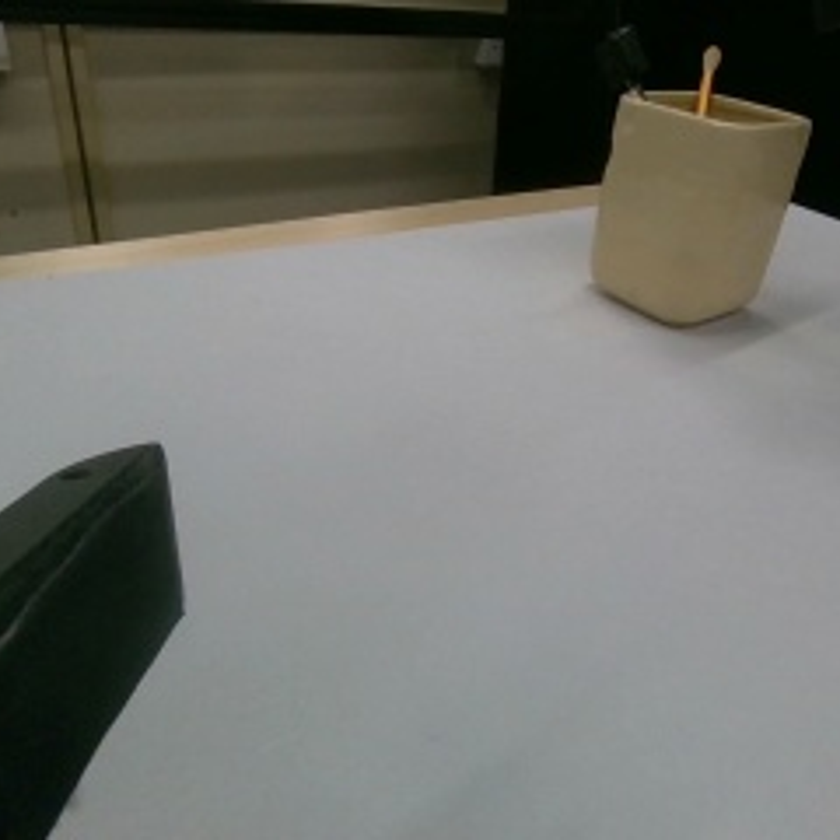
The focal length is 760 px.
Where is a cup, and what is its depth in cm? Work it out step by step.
Pixel: (691, 208)
Edge pixels: (604, 186), (778, 229)
Apparent size = √((778 − 604)² + (229 − 186)²) = 179 px
Actual size ≈ 9.6 cm
Distance from the camera = focal length × actual size ÷ apparent size = 760 × 9.6 ÷ 179 = 40.8 cm
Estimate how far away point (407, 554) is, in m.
0.246
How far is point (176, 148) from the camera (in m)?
1.450
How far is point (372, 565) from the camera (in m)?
0.240
